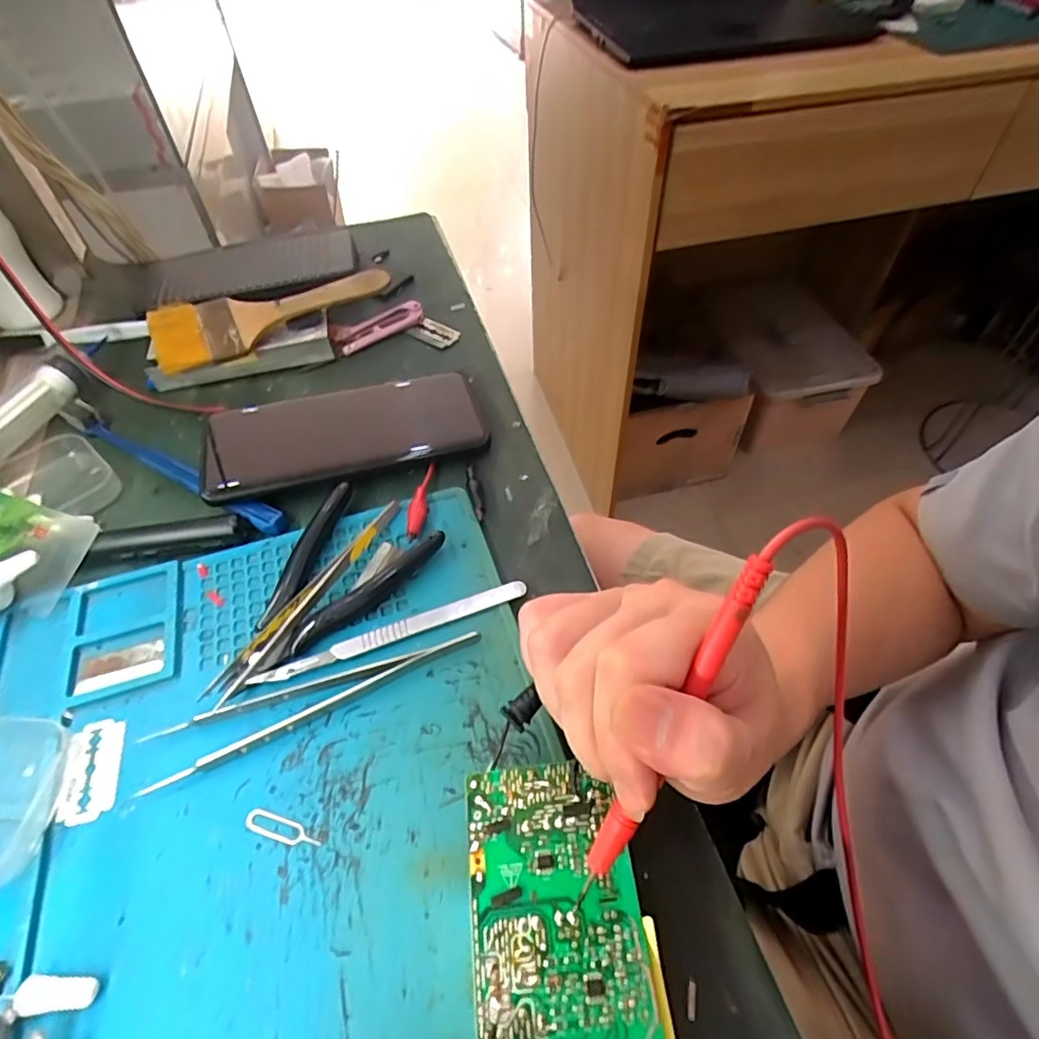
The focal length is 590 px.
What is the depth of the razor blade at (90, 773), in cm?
25.2
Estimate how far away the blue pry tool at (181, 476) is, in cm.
35.6
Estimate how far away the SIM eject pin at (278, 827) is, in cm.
23.6
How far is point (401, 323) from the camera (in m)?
0.433
